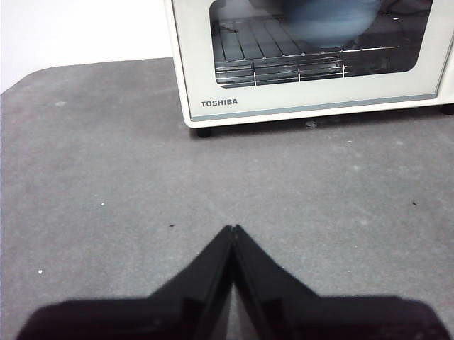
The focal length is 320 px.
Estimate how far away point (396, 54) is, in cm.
34.9
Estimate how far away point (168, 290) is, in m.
0.082
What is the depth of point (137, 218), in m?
0.299
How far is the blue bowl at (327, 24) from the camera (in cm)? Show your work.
Physical size ~ 8.5 cm
Edges: (288, 24), (370, 24)
Size in the image = 370 - 288 = 82 px
Depth = focal length * physical size / size in the image = 320 * 8.5 / 82 = 33.2 cm
